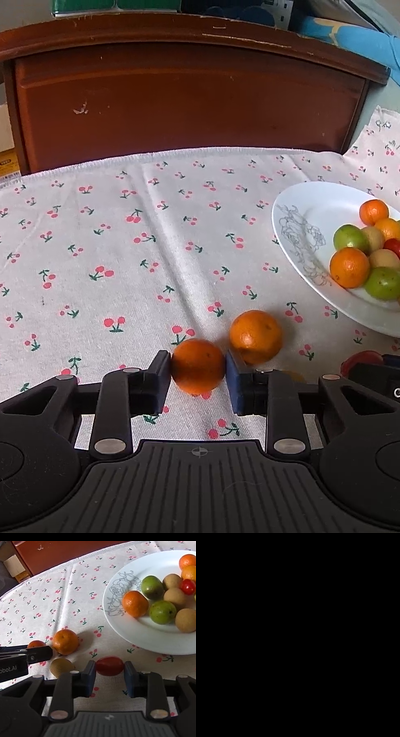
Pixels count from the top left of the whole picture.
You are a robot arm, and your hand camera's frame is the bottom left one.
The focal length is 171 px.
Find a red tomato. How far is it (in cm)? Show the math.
Pixel: (110, 665)
Endpoints: (110, 655), (110, 676)
Size in the image = 676 - 655 = 21 px
True size ≈ 1.8 cm
Distance from the camera = focal length · true size / size in the image = 171 · 1.8 / 21 = 14.7 cm
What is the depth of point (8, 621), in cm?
32.2
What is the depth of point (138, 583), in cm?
25.4
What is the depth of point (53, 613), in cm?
28.0
